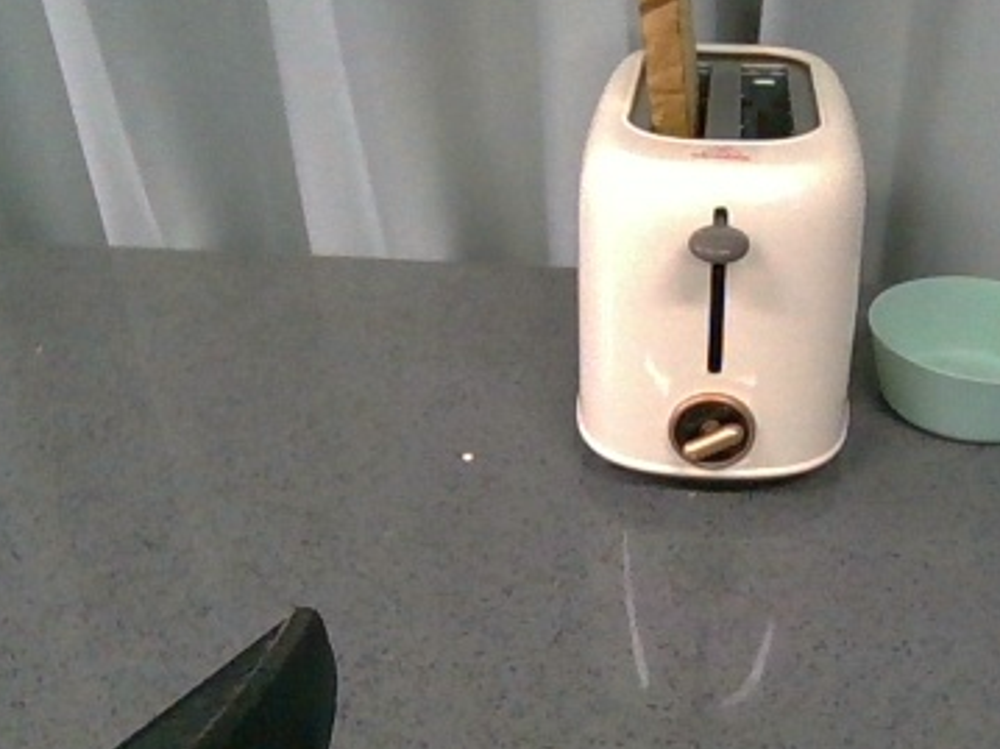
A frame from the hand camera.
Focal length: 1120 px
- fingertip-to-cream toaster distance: 373 mm
